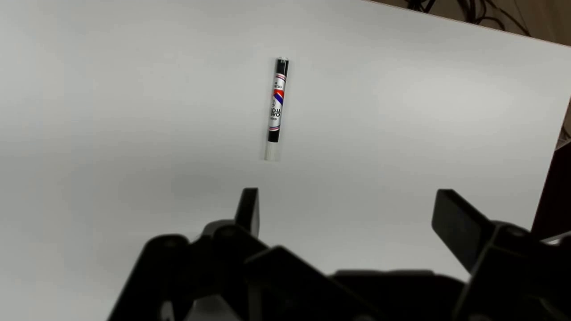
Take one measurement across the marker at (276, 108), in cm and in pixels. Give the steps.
Actual size ≈ 15.0 cm
Edges: (270, 160), (282, 57)
Size in the image = sqrt((282 - 270)^2 + (160 - 57)^2) = 104 px
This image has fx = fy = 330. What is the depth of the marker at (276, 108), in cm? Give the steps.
Distance from the camera = focal length * actual size / size in the image = 330 * 15.0 / 104 = 47.6 cm
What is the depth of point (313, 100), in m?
0.48
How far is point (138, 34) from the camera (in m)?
0.41
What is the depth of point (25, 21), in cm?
38.2
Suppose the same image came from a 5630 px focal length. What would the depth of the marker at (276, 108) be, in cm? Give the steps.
Distance from the camera = focal length * actual size / size in the image = 5630 * 15.0 / 104 = 812.0 cm
